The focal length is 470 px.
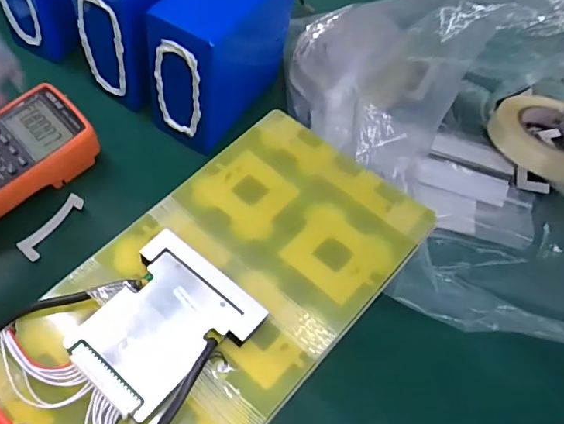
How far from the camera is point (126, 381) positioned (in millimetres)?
226

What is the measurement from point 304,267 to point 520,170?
0.340m

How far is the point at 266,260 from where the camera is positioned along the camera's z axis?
292mm

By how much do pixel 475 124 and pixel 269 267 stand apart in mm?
382

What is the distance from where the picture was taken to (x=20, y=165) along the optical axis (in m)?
0.410

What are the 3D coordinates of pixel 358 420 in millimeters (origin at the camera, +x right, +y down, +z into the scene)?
(62, 174, 392)

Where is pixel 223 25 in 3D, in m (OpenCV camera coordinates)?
(-0.054, -0.158, 0.419)

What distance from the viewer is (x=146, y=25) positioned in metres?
0.421

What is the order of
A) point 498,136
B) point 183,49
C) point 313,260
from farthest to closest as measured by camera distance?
point 498,136 → point 183,49 → point 313,260

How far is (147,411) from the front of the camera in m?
0.220

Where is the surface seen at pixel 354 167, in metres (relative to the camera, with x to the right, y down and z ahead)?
(0.047, -0.030, 0.347)

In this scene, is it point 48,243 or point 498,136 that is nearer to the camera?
point 48,243

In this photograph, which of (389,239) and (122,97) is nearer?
(389,239)

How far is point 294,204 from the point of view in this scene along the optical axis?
31.9 centimetres

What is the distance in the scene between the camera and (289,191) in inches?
12.74

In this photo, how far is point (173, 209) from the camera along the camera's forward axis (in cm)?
30.0

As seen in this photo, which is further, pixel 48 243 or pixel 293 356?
pixel 48 243

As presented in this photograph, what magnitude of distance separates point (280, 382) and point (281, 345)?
2.2 centimetres

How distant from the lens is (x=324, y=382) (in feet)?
1.285

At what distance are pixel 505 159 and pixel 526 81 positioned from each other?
3.93 inches

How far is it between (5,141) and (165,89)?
163 millimetres

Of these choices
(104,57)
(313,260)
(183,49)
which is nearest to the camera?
(313,260)

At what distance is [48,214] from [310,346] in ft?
1.000
